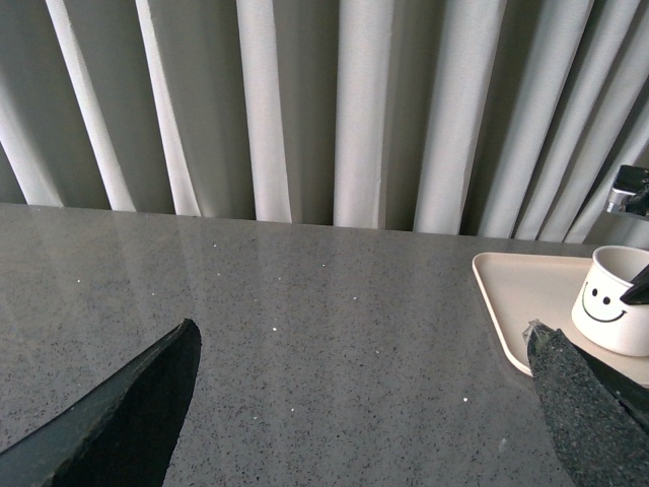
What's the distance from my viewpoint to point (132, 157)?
approx. 65.8 centimeters
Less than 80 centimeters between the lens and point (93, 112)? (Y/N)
Y
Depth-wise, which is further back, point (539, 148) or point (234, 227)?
point (234, 227)
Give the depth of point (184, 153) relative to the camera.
approx. 60.8 centimeters
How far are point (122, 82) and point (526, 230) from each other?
approx. 65.8 centimeters
